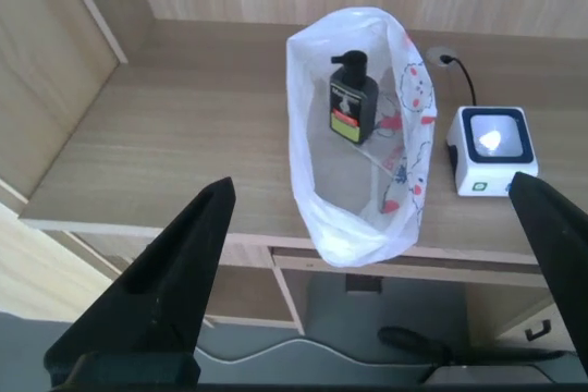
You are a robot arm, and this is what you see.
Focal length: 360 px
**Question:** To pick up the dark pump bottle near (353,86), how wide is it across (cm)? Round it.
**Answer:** 6 centimetres

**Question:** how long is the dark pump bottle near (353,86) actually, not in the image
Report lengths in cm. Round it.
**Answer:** 13 centimetres

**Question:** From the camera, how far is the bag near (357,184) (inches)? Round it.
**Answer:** 19 inches

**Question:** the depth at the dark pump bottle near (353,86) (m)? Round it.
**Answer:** 0.45 metres

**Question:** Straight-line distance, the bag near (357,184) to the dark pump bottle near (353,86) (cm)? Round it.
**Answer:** 12 centimetres

